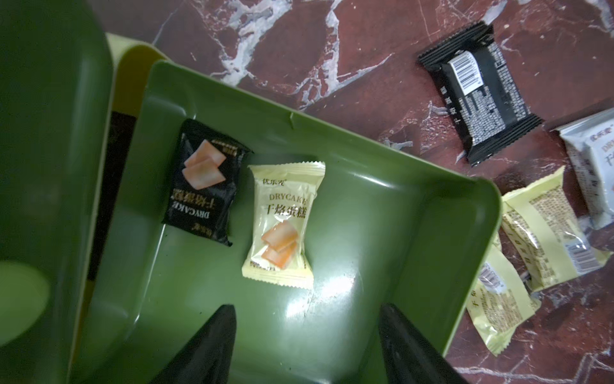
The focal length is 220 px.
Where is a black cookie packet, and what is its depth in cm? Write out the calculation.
Location: (209, 155)
Opposite edges: (196, 234), (217, 132)
Size in pixels = sqrt((217 - 196)^2 + (234 - 132)^2) = 104 px
Real size ≈ 7.0 cm
Depth = focal length * real size / size in pixels = 220 * 7.0 / 104 = 14.8 cm
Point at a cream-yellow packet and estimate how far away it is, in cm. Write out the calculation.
Location: (502, 304)
Opposite edges: (469, 312), (521, 280)
Size in pixels = sqrt((521 - 469)^2 + (312 - 280)^2) = 61 px
Real size ≈ 4.3 cm
Depth = focal length * real size / size in pixels = 220 * 4.3 / 61 = 15.5 cm
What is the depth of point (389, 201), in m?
0.168
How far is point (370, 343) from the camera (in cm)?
17.2
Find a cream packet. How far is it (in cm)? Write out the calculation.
Location: (276, 263)
Opposite edges: (274, 283), (287, 164)
Size in pixels = sqrt((287 - 274)^2 + (283 - 164)^2) = 120 px
Real size ≈ 8.5 cm
Depth = focal length * real size / size in pixels = 220 * 8.5 / 120 = 15.6 cm
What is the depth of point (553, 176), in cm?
15.1
